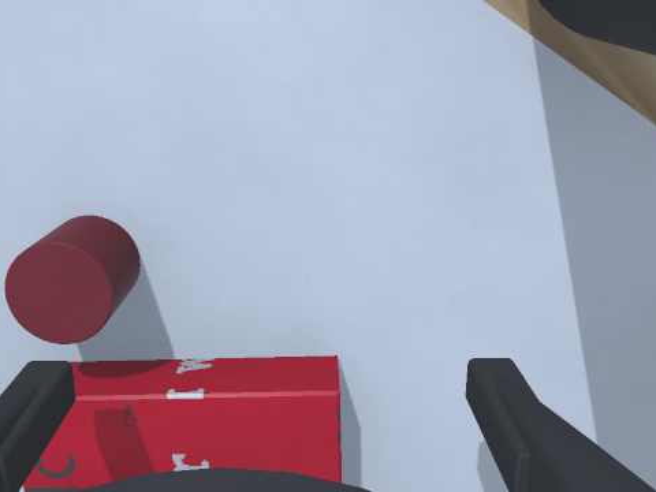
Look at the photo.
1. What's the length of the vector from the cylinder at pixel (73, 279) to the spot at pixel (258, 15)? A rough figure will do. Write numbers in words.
Seven centimetres.
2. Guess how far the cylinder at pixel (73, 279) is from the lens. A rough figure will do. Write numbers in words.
Fifteen centimetres.
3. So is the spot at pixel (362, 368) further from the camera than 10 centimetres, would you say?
Yes.
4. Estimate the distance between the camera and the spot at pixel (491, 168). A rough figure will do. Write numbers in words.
Seventeen centimetres.
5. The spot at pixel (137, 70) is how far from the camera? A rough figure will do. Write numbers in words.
Sixteen centimetres.
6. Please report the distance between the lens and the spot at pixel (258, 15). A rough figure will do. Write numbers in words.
Sixteen centimetres.
